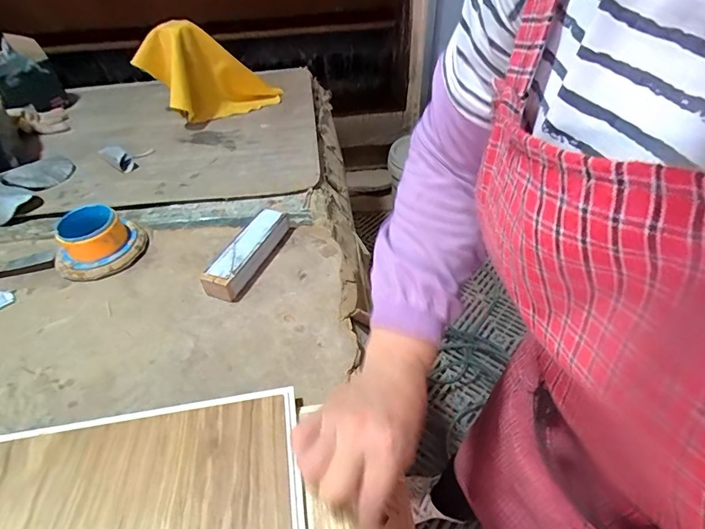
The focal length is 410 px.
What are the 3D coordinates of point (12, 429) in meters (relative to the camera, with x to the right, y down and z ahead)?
(-0.316, 0.153, 0.380)

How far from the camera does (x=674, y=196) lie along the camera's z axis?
0.370 feet

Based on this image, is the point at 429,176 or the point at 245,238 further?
the point at 245,238

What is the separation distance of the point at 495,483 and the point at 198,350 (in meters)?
0.386

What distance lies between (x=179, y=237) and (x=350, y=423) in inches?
16.21

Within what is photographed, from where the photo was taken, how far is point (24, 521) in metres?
0.303

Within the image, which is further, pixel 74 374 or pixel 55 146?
pixel 55 146

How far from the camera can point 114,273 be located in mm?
531

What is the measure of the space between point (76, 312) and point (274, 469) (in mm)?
318

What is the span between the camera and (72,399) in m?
0.401

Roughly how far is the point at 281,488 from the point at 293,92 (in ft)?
3.077

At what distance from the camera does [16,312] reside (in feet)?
1.592

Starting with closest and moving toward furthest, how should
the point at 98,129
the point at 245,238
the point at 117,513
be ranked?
the point at 117,513, the point at 245,238, the point at 98,129

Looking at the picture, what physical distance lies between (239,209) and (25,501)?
0.446 m

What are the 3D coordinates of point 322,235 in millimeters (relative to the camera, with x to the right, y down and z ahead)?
(-44, -42, 601)

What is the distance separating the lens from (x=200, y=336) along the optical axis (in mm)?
460

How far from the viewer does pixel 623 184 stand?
0.124 meters

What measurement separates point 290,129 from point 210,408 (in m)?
0.654

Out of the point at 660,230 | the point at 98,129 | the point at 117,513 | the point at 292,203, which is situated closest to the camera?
the point at 660,230

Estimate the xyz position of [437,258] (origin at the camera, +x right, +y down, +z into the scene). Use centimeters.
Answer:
(7.1, -0.5, 34.5)

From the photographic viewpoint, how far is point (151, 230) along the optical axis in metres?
0.597

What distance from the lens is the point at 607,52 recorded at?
15.6 cm

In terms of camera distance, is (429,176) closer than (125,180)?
Yes
